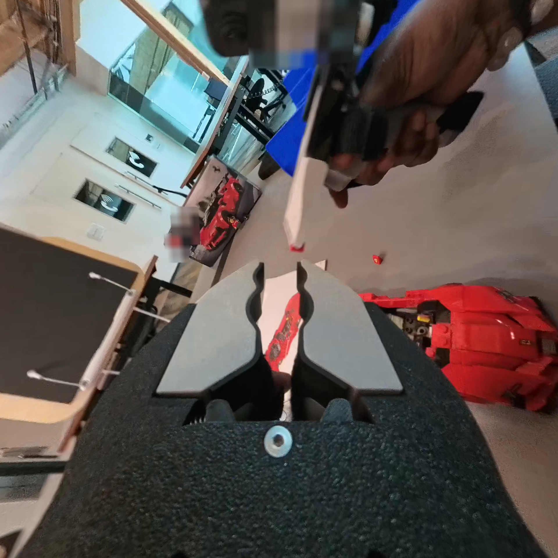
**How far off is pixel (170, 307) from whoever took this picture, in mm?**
3977 mm

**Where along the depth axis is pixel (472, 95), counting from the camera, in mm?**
152 mm

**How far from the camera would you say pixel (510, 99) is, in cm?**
20.2 cm

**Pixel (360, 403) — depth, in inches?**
2.4 in

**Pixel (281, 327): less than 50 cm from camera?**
Yes

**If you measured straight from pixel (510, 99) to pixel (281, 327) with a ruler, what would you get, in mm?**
316 mm

